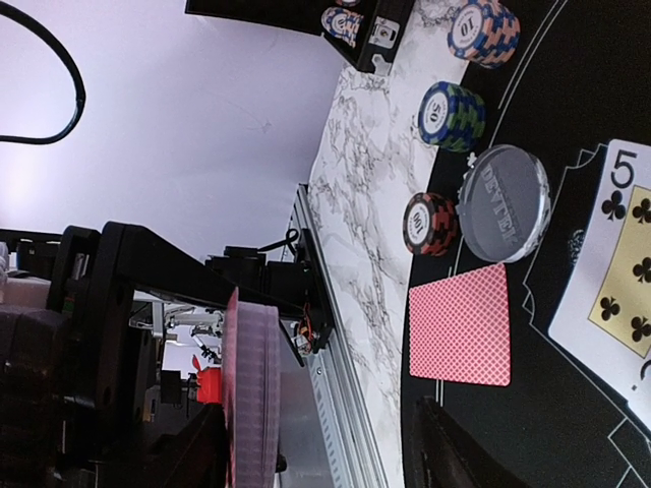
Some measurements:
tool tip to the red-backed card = 12.4 centimeters
